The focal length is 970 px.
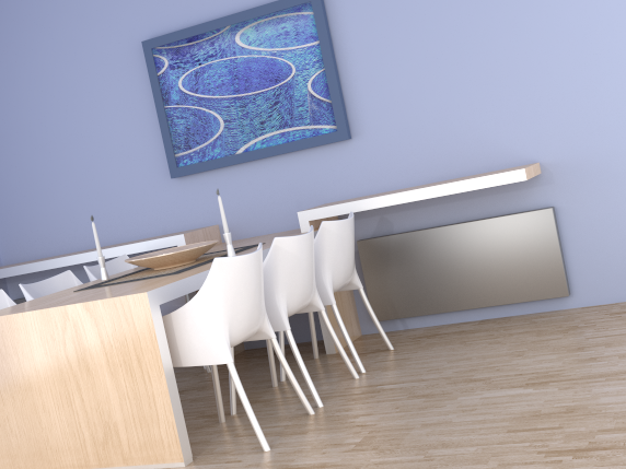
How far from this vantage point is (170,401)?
12.5ft

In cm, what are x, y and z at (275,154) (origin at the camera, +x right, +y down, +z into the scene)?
(-23, -49, 598)

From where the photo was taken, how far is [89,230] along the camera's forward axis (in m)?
6.66

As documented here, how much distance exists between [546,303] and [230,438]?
2256mm

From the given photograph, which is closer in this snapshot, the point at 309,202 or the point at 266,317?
the point at 266,317

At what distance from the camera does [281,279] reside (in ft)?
14.5

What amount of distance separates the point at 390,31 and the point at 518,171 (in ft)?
4.00

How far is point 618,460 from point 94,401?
2074mm

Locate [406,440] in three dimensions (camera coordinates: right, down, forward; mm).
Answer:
(347, 766, 3621)

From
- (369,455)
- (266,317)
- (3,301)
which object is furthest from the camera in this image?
(3,301)

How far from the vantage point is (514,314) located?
5641 millimetres

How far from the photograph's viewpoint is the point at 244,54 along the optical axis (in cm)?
597

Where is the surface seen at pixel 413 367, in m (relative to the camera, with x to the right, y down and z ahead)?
(0.49, 0.66, 4.81)

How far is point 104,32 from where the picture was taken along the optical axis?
6.40 meters

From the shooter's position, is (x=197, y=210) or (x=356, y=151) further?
(x=197, y=210)

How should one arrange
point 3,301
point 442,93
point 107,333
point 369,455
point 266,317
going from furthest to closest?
point 442,93 → point 3,301 → point 266,317 → point 107,333 → point 369,455

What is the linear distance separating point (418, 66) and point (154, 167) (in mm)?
1889

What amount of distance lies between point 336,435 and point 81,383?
42.3 inches

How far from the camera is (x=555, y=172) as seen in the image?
215 inches

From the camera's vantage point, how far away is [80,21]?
646cm

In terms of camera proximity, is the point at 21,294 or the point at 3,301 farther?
the point at 21,294

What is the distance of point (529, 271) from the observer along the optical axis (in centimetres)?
550

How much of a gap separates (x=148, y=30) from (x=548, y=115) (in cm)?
260
